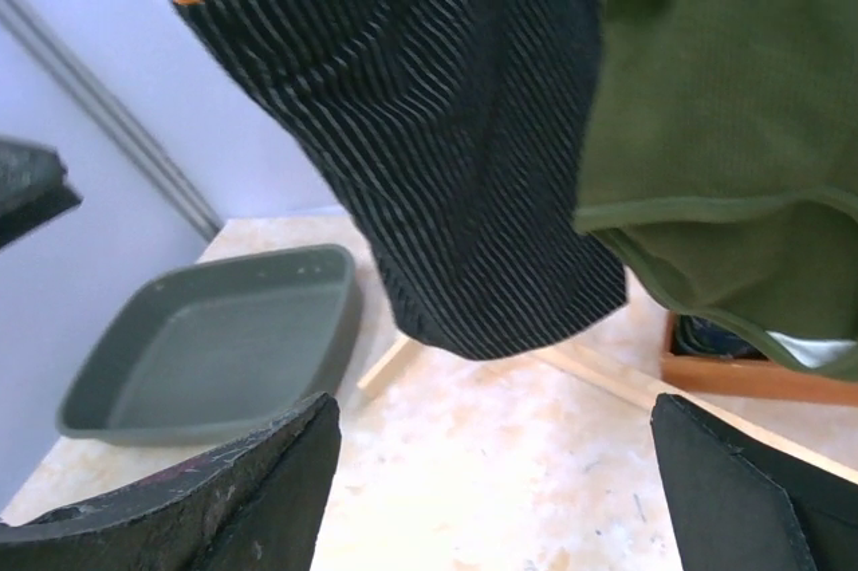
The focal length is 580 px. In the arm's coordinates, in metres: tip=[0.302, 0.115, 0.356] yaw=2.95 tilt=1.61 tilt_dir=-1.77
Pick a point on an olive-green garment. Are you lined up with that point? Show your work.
Olive-green garment: pixel (834, 177)
Going straight down, the gripper lands: below the picture
Error right in the picture ≈ 0.101 m
Error up in the picture ≈ 0.060 m
Picture right, in the arm's axes = (cos(yaw), sin(yaw)) = (cos(2.95), sin(2.95)) = (-0.982, 0.190)
Picture up, in the arm's axes = (-sin(yaw), cos(yaw)) = (-0.190, -0.982)
Move = error right * picture right + error up * picture up = 0.101 * (-0.982, 0.190) + 0.060 * (-0.190, -0.982) = (-0.111, -0.040) m
Goal = tip + move = (0.302, 0.115) + (-0.111, -0.040) = (0.191, 0.075) m
Length of the move = sqrt((-0.111)^2 + (-0.040)^2) = 0.118 m
Lined up (within 0.02 m)? 0.118 >= 0.02, so no
